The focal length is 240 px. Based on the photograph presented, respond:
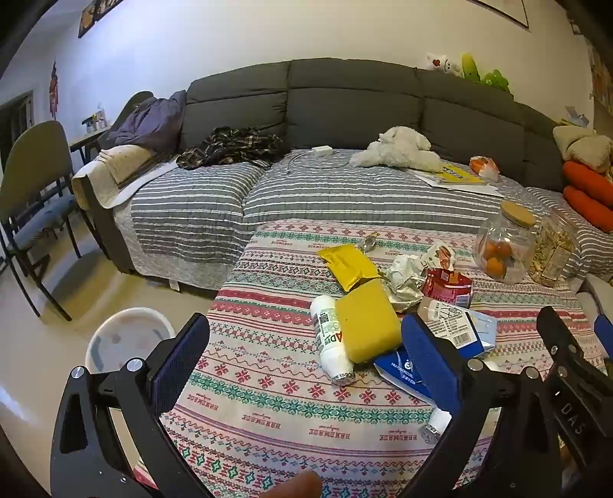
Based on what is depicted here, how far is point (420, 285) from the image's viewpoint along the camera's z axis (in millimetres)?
294

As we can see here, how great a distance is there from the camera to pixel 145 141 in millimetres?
747

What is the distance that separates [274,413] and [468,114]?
1189mm

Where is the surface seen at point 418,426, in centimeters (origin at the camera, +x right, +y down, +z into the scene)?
(11.7, 18.3, 17.4)

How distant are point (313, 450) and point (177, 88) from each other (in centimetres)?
164.0

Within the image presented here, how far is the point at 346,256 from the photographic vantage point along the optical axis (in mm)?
373

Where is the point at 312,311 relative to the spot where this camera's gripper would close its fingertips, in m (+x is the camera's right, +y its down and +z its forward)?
(0.007, 0.041, 0.158)

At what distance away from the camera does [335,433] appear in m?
0.182

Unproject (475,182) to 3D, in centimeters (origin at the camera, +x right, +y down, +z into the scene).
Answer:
(51.5, -20.7, 56.4)

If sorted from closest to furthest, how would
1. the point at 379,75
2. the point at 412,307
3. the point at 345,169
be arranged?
the point at 412,307 → the point at 345,169 → the point at 379,75

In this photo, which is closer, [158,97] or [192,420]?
[192,420]

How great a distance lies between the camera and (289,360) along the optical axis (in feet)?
0.840

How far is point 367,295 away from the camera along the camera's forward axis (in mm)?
255

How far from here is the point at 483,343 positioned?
0.210 meters

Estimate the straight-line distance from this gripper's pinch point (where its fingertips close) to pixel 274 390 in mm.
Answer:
154

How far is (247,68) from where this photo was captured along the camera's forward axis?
0.877 meters

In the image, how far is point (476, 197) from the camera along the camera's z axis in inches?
18.72

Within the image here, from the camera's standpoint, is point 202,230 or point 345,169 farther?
point 345,169

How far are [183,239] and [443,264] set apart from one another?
2.094ft

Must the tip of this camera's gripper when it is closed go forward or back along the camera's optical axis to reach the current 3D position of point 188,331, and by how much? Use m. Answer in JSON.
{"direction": "back", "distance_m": 0.044}

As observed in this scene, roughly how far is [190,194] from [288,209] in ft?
0.926

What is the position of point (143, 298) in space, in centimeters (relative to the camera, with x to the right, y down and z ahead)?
(-63.2, 18.5, 74.3)

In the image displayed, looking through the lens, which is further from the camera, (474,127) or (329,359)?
(474,127)

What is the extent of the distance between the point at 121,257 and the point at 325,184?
0.880m

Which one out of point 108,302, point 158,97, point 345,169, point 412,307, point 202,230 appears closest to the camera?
point 412,307

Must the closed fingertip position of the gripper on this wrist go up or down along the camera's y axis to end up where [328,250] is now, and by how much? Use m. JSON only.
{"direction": "up", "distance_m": 0.034}

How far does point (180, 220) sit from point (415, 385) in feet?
2.085
